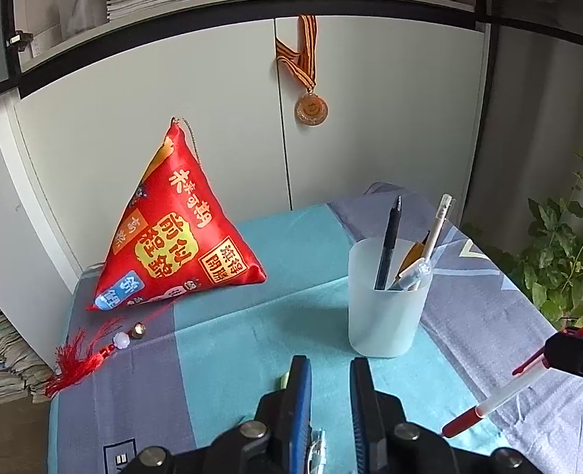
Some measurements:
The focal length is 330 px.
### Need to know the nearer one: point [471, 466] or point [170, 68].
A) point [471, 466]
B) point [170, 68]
A

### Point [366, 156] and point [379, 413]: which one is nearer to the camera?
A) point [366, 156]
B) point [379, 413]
B

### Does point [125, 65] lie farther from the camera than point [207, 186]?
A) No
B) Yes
B

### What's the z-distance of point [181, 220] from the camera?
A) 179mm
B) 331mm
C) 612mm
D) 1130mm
B

